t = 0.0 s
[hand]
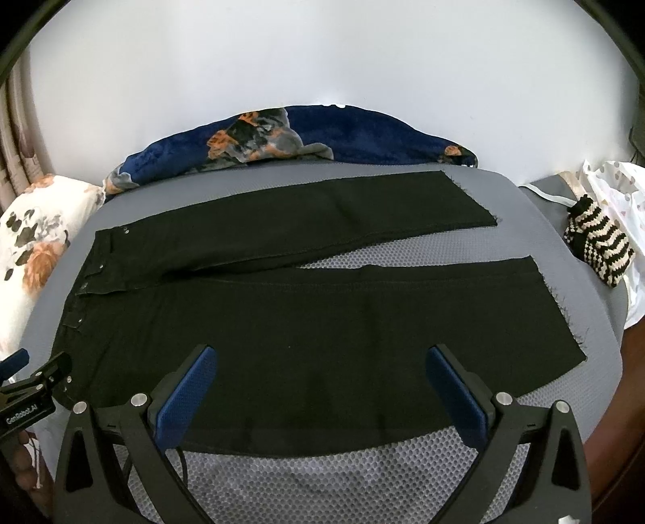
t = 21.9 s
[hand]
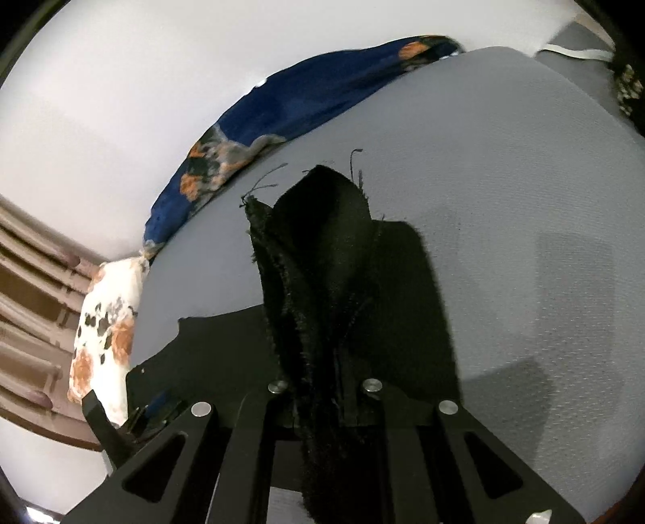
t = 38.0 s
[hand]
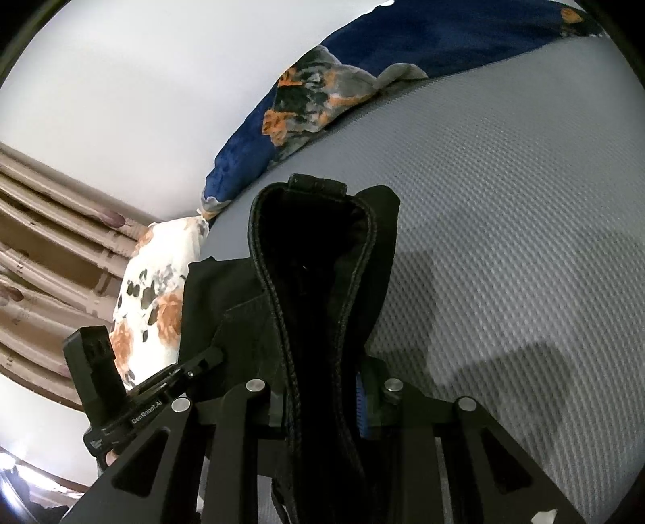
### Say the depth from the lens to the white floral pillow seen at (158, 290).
Depth: 63.2 cm.

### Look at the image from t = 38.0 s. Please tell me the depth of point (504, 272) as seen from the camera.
13.0 cm.

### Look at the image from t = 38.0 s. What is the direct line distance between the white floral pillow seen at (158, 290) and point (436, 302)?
Somewhere around 74.2 cm.

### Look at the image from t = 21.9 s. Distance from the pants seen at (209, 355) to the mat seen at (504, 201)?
Somewhere around 36.9 cm.

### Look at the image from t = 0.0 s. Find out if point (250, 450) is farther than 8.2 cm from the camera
Yep.

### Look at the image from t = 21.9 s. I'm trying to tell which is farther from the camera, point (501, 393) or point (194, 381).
Point (194, 381) lies farther out.

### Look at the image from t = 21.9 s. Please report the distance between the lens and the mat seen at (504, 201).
Maybe 15.8 cm.

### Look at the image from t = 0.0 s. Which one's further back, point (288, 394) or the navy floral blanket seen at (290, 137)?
The navy floral blanket seen at (290, 137) is the more distant one.

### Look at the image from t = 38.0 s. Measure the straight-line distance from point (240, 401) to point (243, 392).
~0.5 cm

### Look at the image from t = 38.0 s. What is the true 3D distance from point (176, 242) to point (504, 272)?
Just about 78.3 cm.

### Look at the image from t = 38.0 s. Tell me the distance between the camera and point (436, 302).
The depth is 16.0 cm.

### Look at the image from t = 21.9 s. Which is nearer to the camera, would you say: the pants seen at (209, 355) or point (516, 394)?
Should be point (516, 394).

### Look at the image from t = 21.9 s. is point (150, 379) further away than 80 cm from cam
Nope.

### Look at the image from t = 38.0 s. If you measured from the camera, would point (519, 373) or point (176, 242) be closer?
Point (519, 373) is nearer the lens.

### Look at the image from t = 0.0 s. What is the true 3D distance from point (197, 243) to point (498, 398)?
Around 36.9 cm, point to point.

